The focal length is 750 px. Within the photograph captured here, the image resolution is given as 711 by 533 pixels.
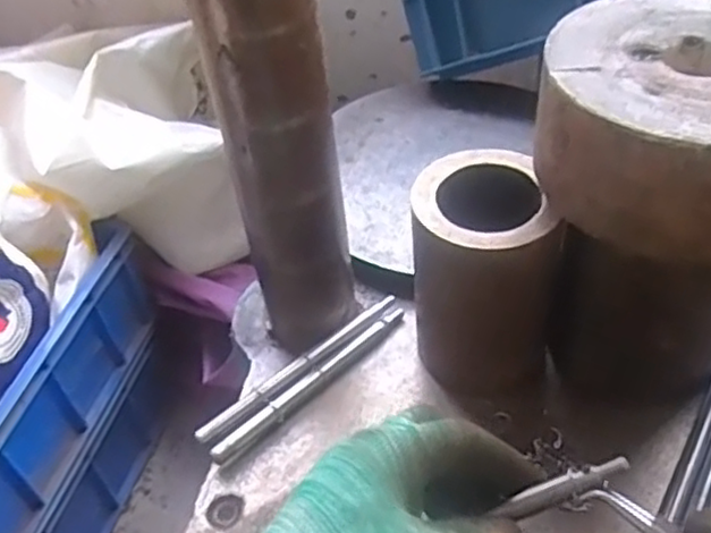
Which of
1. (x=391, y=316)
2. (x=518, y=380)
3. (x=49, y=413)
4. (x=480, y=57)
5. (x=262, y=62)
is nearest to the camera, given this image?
(x=262, y=62)

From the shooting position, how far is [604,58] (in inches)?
14.24

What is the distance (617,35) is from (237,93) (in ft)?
0.645

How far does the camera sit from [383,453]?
0.321 m

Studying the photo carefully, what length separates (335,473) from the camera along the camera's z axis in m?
0.317

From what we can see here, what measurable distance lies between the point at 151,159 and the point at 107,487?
388mm

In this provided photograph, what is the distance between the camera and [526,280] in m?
0.421

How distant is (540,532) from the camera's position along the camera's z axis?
0.419 metres

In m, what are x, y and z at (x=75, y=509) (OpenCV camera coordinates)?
(-0.309, 0.269, 0.842)

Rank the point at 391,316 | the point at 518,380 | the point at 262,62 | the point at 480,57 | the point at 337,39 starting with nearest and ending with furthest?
the point at 262,62 → the point at 518,380 → the point at 391,316 → the point at 480,57 → the point at 337,39

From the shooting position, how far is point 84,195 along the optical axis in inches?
33.11

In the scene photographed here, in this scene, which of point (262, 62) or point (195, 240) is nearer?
point (262, 62)

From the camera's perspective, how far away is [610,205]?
0.353 meters

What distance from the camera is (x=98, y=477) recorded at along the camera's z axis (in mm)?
871

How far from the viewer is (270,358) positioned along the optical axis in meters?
0.527

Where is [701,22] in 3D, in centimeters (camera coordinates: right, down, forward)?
(17.8, -12.6, 37.9)

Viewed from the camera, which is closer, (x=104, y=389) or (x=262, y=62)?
(x=262, y=62)

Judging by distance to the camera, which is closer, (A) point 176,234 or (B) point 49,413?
(B) point 49,413

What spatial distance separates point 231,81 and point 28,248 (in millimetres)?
568

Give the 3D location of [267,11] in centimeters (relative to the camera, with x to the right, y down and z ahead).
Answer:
(-4.2, -12.1, 35.8)

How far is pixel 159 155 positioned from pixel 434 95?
1.054ft

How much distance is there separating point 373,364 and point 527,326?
0.114m

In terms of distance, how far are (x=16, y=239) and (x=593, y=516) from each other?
691 millimetres
